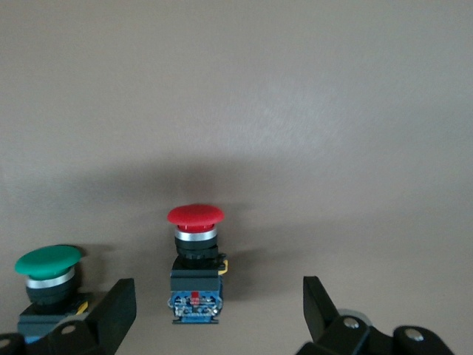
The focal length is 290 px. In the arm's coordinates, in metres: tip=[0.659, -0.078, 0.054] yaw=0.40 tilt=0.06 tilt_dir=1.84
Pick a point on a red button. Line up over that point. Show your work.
Red button: pixel (194, 259)
Where the gripper would land: (222, 256)
Gap right in the picture ~ -0.019 m
Gap up in the picture ~ 0.001 m
Picture right, in the arm's axes = (cos(yaw), sin(yaw)) = (cos(0.40), sin(0.40)) = (0.921, 0.389)
Picture up, in the arm's axes = (-sin(yaw), cos(yaw)) = (-0.389, 0.921)
Move = gap right * picture right + gap up * picture up = -0.019 * (0.921, 0.389) + 0.001 * (-0.389, 0.921) = (-0.018, -0.006) m
New position = tip + move = (0.659, -0.078) + (-0.018, -0.006) = (0.641, -0.084) m
Length of the move = sqrt((-0.018)**2 + (-0.006)**2) = 0.019 m
Lined up already (within 0.02 m)? 0.019 < 0.02, so yes
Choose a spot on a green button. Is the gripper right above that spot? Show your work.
Green button: pixel (49, 274)
Where the gripper would land: (222, 256)
Gap right in the picture ~ -0.120 m
Gap up in the picture ~ -0.009 m
Picture right, in the arm's axes = (cos(yaw), sin(yaw)) = (cos(0.40), sin(0.40)) = (0.921, 0.389)
Picture up, in the arm's axes = (-sin(yaw), cos(yaw)) = (-0.389, 0.921)
Move = gap right * picture right + gap up * picture up = -0.120 * (0.921, 0.389) + (-0.009) * (-0.389, 0.921) = (-0.107, -0.055) m
New position = tip + move = (0.659, -0.078) + (-0.107, -0.055) = (0.552, -0.133) m
Length of the move = sqrt((-0.107)**2 + (-0.055)**2) = 0.120 m
Lined up (within 0.02 m)? 0.120 >= 0.02, so no
